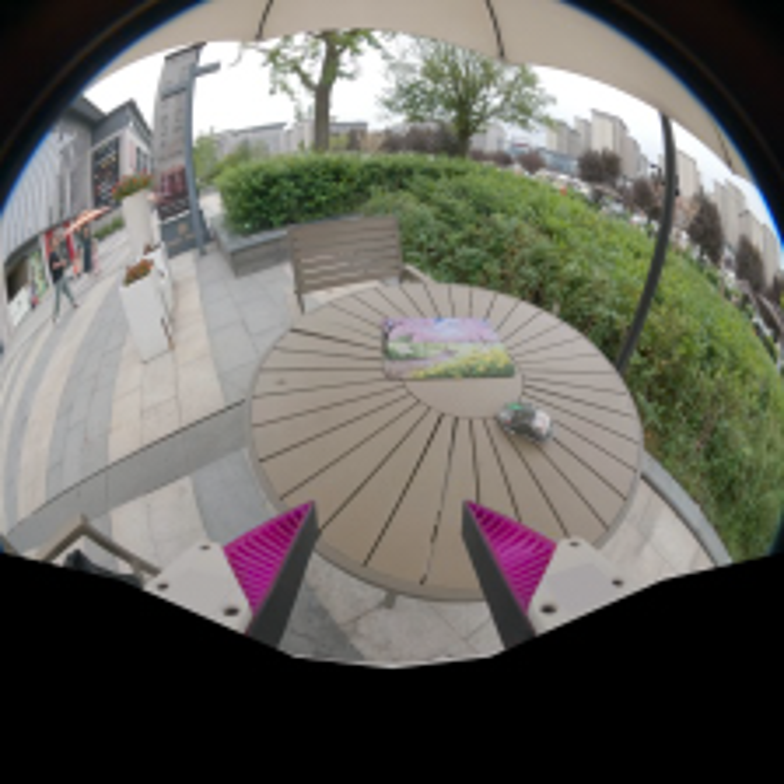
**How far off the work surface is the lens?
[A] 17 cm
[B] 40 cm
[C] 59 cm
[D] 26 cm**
[B] 40 cm

